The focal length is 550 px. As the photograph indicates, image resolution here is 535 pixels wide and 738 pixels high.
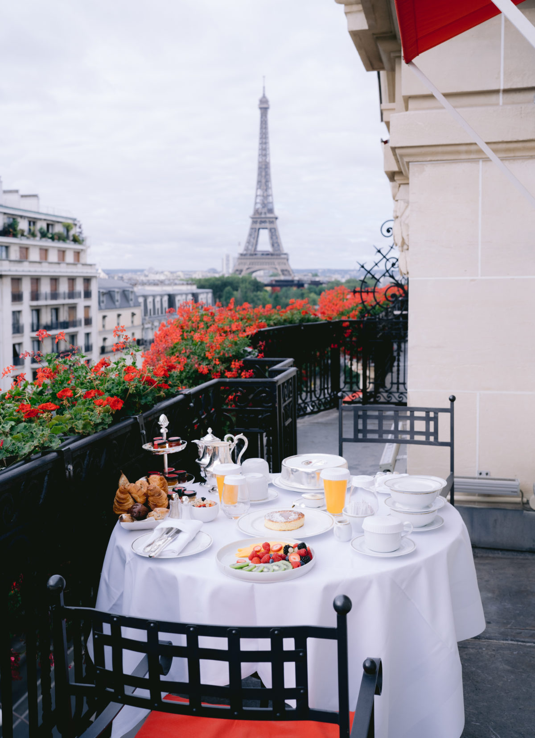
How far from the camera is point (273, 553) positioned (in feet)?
5.55

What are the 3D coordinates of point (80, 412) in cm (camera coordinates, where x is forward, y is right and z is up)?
(241, -82, -19)

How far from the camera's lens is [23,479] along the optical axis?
69.2 inches

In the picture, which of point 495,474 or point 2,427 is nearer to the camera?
point 2,427

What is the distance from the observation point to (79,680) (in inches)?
52.7

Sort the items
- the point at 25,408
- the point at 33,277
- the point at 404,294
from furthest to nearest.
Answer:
1. the point at 33,277
2. the point at 404,294
3. the point at 25,408

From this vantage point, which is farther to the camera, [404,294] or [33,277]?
[33,277]

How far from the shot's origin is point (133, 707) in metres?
1.77

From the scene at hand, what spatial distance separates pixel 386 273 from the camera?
7.21m

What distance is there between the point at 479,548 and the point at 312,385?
164 inches

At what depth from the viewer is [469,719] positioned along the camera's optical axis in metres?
2.16

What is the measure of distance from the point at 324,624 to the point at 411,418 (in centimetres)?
167

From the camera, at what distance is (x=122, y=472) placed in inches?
94.4

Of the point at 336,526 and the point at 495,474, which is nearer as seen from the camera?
the point at 336,526

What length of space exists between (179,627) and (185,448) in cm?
218

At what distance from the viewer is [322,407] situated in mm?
7816

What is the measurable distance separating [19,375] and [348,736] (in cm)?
231

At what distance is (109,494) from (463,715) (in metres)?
1.54

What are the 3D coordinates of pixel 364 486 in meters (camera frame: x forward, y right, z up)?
(2.39, 0.42, -0.51)

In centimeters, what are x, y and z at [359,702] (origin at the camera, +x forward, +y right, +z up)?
(107, 18, -65)

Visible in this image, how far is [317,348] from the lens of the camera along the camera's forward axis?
770 cm

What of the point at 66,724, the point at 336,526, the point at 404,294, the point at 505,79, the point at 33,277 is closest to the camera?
the point at 66,724

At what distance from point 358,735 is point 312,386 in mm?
6726
